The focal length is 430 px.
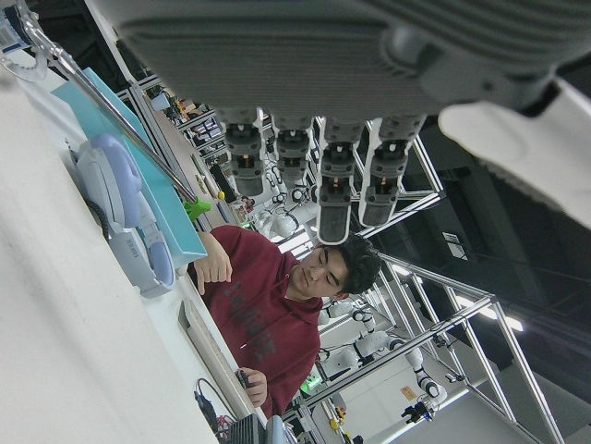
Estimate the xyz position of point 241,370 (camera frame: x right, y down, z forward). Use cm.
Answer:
(-13.4, 36.2, 102.9)

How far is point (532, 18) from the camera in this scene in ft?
0.219

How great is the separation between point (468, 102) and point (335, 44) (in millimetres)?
29

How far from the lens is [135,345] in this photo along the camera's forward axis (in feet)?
1.186

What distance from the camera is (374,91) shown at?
90 millimetres

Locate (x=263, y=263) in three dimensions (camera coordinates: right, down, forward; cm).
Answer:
(-10.5, 13.5, 134.3)

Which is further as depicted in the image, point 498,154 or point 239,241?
point 239,241

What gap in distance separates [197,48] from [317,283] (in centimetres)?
119.1

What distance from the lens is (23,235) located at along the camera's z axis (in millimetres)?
281

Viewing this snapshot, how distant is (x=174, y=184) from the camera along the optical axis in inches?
33.14

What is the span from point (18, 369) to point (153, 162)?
56.0cm

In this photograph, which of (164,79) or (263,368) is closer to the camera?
(164,79)

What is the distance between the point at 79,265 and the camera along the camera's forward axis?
13.26 inches

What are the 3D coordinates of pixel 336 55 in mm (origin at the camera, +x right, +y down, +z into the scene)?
(8, -31, 81)

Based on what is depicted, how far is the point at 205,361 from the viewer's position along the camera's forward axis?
84.9 centimetres

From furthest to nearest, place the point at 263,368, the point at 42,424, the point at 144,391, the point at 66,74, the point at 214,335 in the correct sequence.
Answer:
1. the point at 263,368
2. the point at 214,335
3. the point at 66,74
4. the point at 144,391
5. the point at 42,424

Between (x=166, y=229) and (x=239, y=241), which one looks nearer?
(x=166, y=229)

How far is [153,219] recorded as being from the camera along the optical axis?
60.7cm

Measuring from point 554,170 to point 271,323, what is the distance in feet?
4.132

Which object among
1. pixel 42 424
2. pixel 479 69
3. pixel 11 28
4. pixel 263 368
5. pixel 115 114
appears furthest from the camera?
pixel 263 368

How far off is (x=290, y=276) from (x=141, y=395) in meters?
1.023

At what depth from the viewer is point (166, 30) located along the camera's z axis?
0.079 m

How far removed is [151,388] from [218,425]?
379 mm
